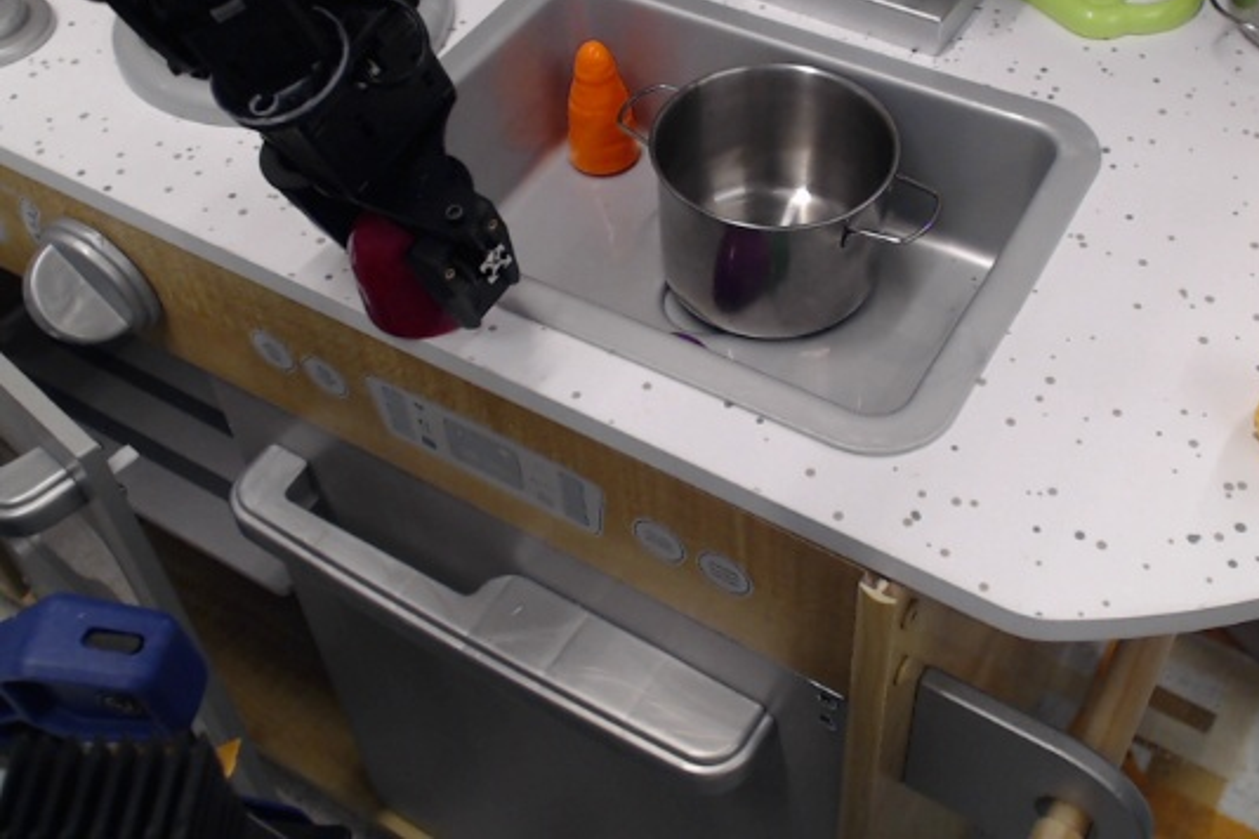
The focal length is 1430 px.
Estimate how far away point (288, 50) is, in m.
0.371
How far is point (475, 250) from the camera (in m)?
0.420
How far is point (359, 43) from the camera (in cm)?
38.9
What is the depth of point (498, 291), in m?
0.469
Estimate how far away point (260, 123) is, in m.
0.379
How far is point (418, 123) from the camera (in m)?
0.425
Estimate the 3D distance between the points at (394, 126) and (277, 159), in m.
0.056
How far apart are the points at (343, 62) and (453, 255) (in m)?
0.068
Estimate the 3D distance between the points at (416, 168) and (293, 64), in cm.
5.5
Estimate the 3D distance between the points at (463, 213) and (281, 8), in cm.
7.9
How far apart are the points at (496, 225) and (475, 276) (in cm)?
1.8
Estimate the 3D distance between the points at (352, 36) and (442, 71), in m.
0.036
